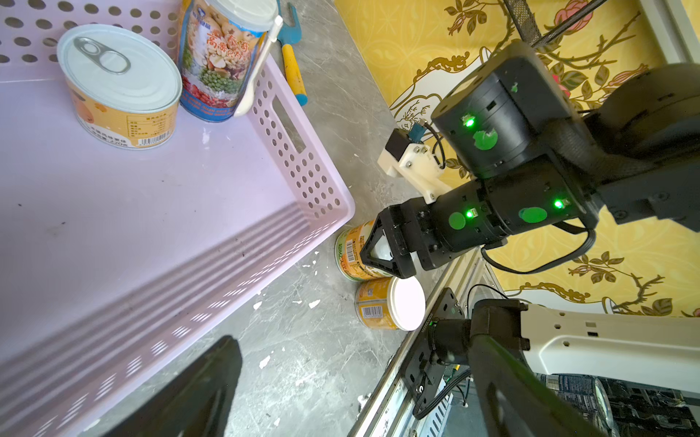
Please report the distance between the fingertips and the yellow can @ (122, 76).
About 26.4 centimetres.
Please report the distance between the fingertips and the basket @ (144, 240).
About 23.0 centimetres.
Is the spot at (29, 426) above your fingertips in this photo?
No.
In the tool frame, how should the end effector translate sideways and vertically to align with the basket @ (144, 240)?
18.9 centimetres to the left, then 3.4 centimetres down.
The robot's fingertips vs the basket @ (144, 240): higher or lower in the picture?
Lower.
